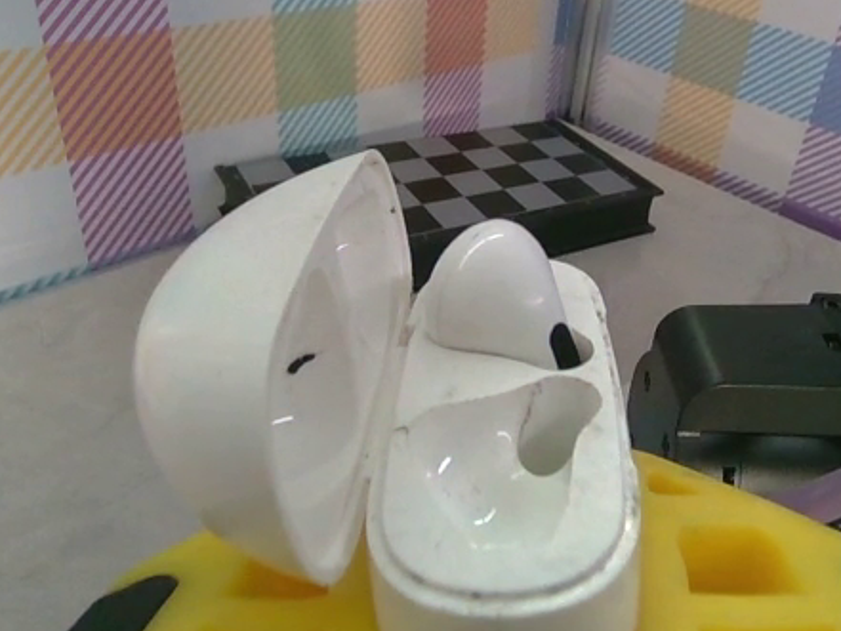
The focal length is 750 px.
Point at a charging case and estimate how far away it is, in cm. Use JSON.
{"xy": [309, 420], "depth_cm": 5.5}
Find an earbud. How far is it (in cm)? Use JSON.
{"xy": [491, 290], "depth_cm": 7.0}
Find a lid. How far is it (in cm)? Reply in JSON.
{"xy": [266, 372], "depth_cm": 4.7}
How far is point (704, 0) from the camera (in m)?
0.84
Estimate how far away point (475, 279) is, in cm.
7.0
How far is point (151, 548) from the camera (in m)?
0.37
